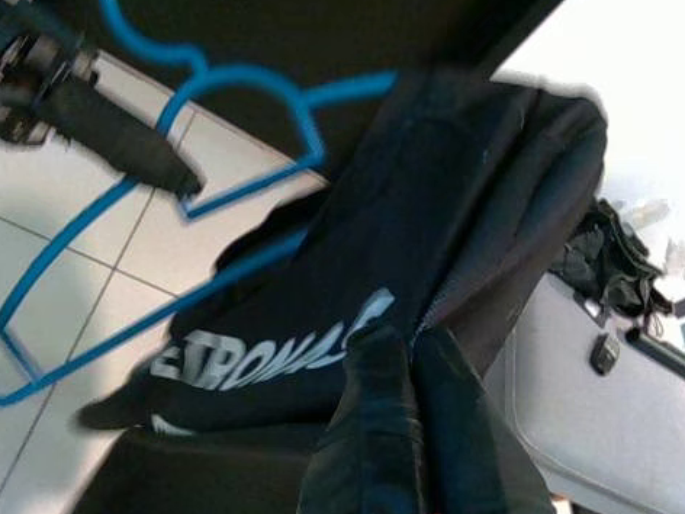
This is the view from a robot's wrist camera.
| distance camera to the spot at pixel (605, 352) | 102.7 cm. |
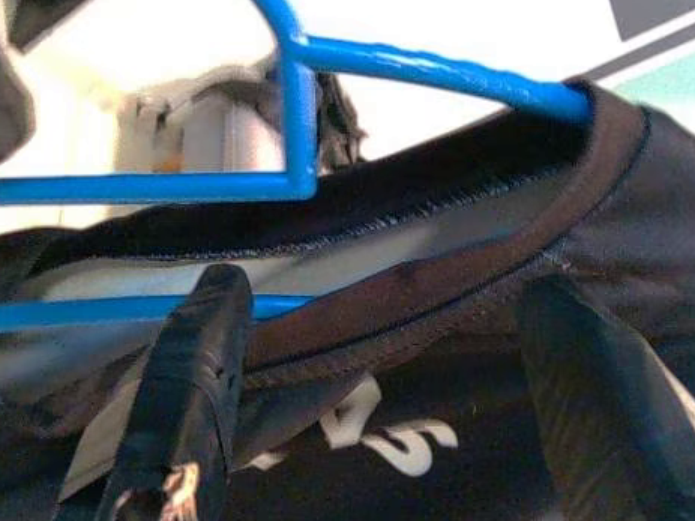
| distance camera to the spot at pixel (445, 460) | 19.0 cm. |
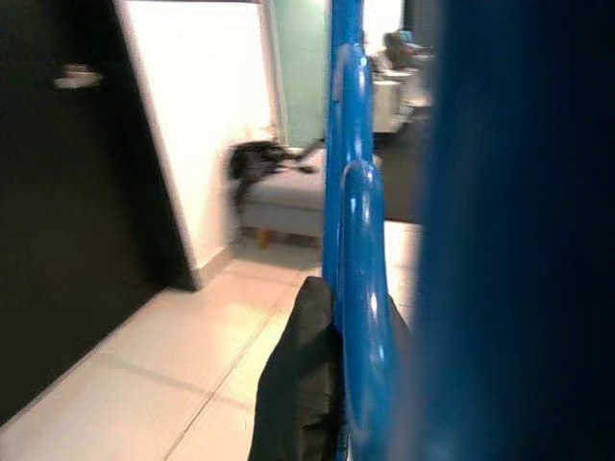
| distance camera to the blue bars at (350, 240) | 8.0 cm. |
